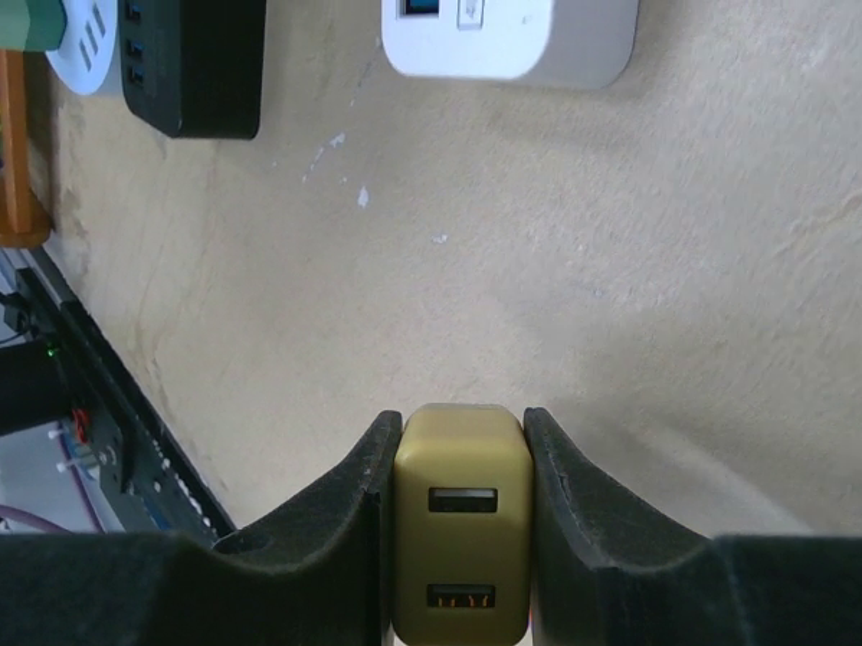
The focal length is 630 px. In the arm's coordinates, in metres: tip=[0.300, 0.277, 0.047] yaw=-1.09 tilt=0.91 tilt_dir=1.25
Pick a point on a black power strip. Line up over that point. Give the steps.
Black power strip: pixel (192, 39)
Going straight down, the gripper lands at: (553, 381)
Error right in the picture: about -0.128 m
Error up in the picture: about 0.099 m
Picture right, in the arm's axes = (cos(yaw), sin(yaw)) = (cos(-1.09), sin(-1.09)) = (0.462, -0.887)
Picture up, in the arm's axes = (-sin(yaw), cos(yaw)) = (0.887, 0.462)
Move = error right * picture right + error up * picture up = -0.128 * (0.462, -0.887) + 0.099 * (0.887, 0.462) = (0.029, 0.159) m
Target = tip + move = (0.300, 0.277) + (0.029, 0.159) = (0.329, 0.436) m
Distance to move = sqrt(0.029^2 + 0.159^2) = 0.162 m
Lined up to begin with (within 0.02 m)? 0.162 >= 0.02, so no
